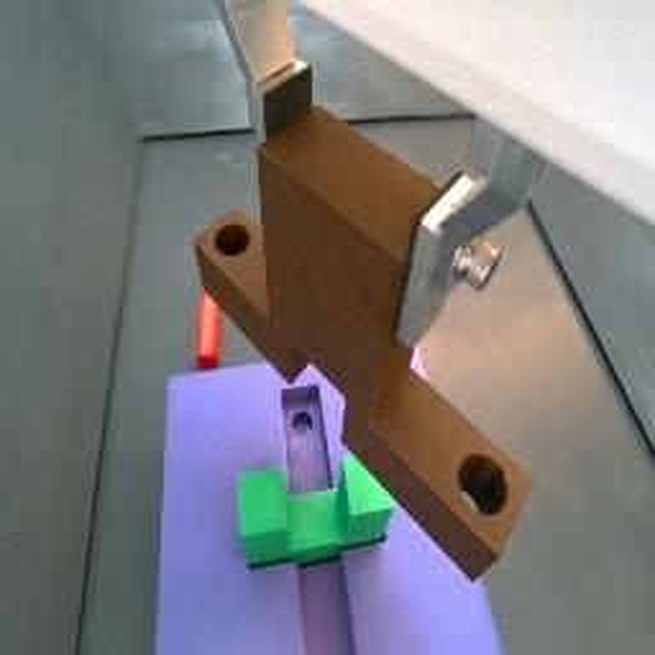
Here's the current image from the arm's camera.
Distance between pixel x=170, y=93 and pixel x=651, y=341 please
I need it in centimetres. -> About 65.2 centimetres.
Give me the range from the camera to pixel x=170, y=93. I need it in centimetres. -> About 58.5 centimetres.
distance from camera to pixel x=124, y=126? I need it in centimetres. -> About 56.7 centimetres.
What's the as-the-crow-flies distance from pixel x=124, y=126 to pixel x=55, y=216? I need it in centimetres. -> About 19.6 centimetres.
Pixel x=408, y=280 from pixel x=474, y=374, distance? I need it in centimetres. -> About 33.7 centimetres.
